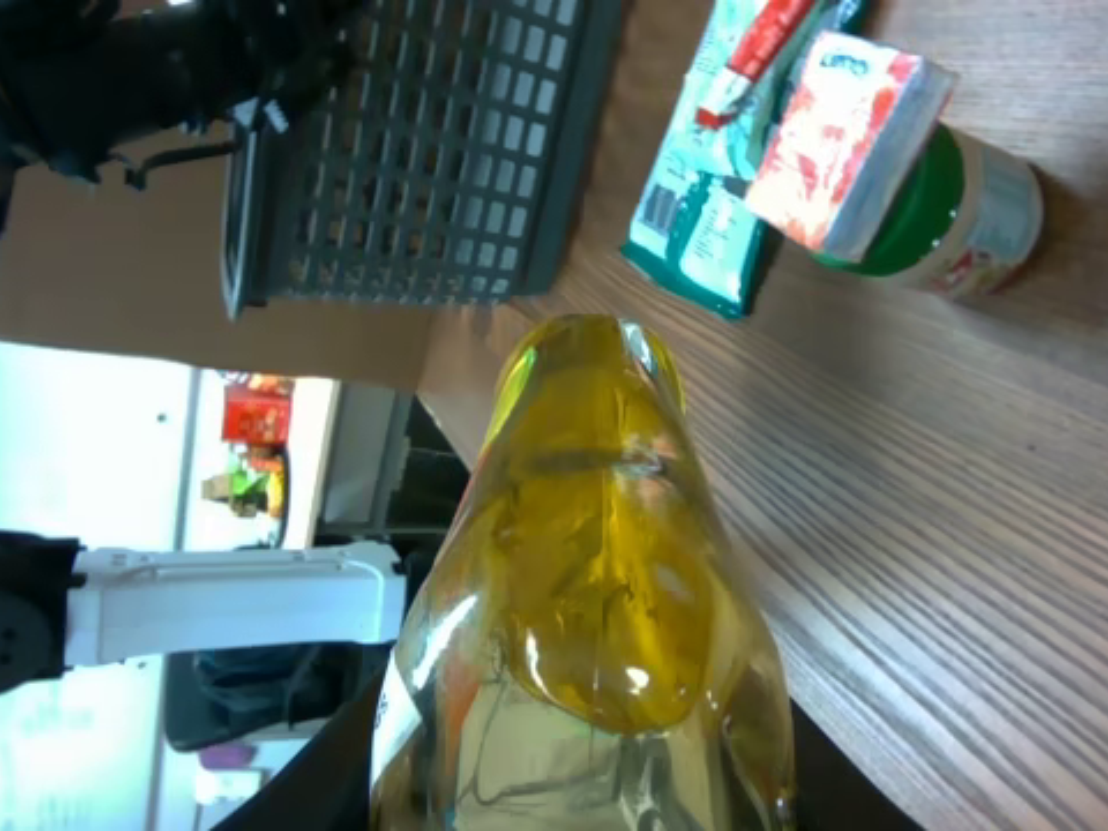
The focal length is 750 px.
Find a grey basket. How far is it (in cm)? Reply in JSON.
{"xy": [395, 206], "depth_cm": 61.5}
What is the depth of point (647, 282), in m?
0.57
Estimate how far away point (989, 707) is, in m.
0.32
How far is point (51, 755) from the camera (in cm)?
266.1
